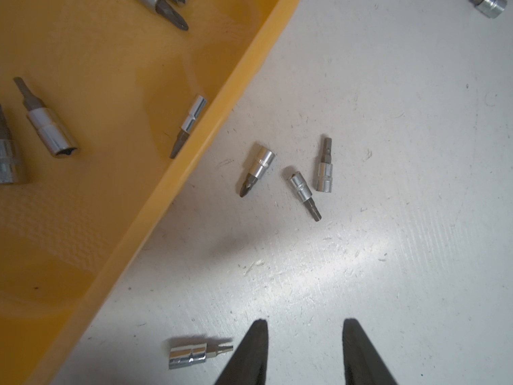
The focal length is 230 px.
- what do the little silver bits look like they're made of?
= metal
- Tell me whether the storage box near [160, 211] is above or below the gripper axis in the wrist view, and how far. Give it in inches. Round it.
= up by 2
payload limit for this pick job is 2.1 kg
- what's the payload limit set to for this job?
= 2.1 kg
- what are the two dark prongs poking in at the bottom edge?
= the gripper's fingers
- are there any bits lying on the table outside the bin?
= yes, there are
